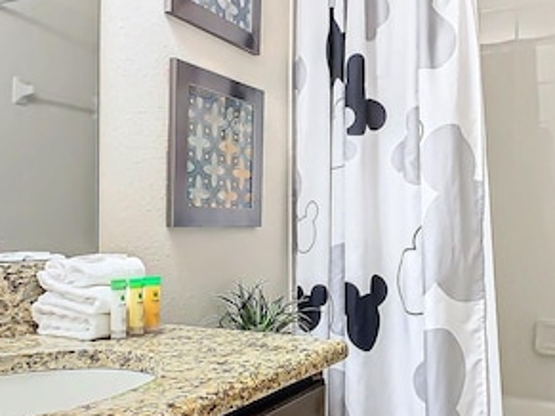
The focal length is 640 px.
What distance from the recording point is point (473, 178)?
1788 millimetres

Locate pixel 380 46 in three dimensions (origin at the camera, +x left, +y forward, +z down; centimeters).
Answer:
(-31, 194, -48)

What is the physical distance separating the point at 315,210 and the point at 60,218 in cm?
87

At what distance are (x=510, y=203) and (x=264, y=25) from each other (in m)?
1.33

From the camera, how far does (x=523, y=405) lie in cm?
250

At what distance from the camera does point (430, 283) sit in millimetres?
1770

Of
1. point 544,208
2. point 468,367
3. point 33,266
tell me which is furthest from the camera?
point 544,208

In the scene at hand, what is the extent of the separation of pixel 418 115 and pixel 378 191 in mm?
251

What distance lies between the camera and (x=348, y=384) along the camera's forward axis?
1.88 m

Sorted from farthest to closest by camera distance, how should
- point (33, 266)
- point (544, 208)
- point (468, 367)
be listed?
point (544, 208), point (468, 367), point (33, 266)

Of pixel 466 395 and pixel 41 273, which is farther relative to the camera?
pixel 466 395

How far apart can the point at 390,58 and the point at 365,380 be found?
3.16 ft

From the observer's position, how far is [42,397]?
3.31ft

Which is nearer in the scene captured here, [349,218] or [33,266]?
[33,266]

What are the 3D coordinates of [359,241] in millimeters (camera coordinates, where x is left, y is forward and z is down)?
(-249, 1899, 101)

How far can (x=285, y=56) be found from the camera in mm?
2070

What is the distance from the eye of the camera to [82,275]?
1216mm

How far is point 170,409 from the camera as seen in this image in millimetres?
690

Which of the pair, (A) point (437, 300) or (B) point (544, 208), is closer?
(A) point (437, 300)

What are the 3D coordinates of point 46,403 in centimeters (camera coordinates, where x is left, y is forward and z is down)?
(35, 100, 30)

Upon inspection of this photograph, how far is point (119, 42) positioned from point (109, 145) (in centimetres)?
23

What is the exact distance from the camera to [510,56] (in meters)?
2.66

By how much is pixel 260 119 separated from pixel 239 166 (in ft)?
0.60
